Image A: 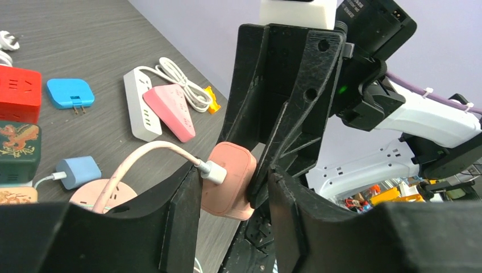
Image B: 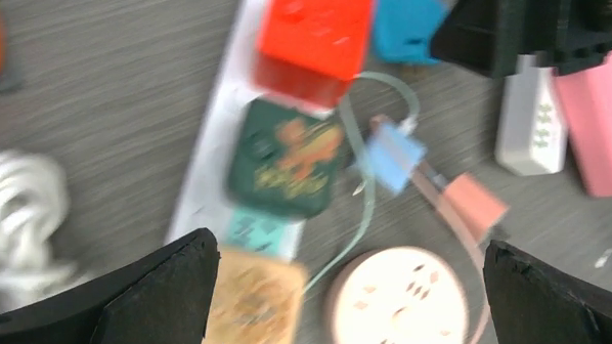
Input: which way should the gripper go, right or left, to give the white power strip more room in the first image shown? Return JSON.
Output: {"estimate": "right"}
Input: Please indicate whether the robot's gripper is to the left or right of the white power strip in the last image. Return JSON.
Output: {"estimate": "left"}
